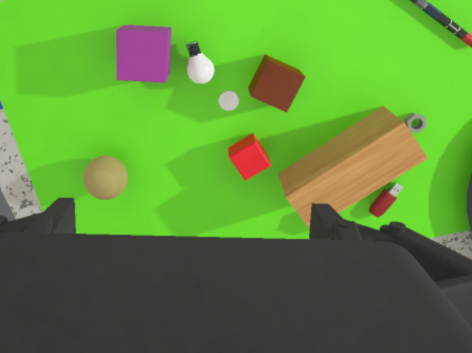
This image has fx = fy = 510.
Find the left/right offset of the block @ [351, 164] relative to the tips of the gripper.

right by 13.6 cm

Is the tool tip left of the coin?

yes

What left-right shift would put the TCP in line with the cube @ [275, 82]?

right by 7.0 cm

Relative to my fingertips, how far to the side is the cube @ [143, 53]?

left by 4.4 cm

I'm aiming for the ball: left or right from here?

left

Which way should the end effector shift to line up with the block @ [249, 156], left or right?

right

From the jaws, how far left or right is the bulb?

right by 0.3 cm

